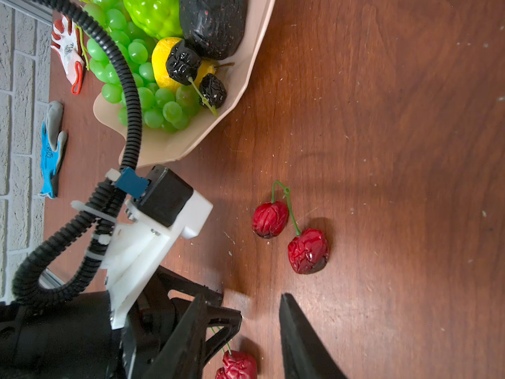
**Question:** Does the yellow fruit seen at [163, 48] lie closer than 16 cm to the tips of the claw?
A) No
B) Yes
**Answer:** A

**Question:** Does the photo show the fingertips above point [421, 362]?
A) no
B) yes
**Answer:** B

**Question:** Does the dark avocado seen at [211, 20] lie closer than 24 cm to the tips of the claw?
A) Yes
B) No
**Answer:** A

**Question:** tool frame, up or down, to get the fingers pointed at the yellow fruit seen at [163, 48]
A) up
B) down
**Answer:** A

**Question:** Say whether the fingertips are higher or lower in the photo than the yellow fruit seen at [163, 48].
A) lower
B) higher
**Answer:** A

